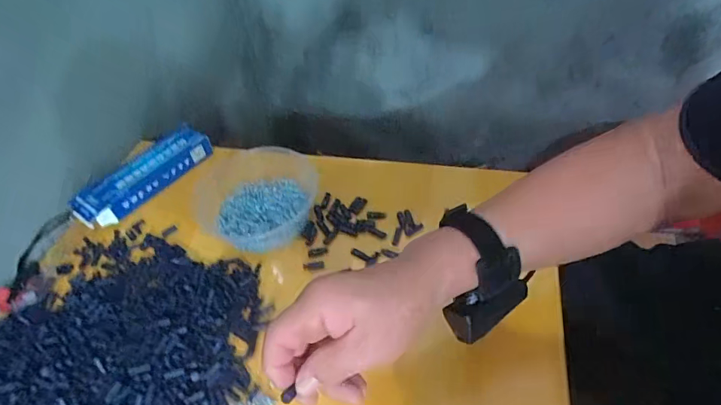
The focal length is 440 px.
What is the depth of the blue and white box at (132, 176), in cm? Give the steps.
Edges: (78, 219), (208, 137)
Real size ~ 20.3 cm
Apparent size = sqrt((208 - 78)**2 + (219 - 137)**2) = 154 px
Distance from the camera = focal length * real size / apparent size = 440 * 20.3 / 154 = 58.0 cm
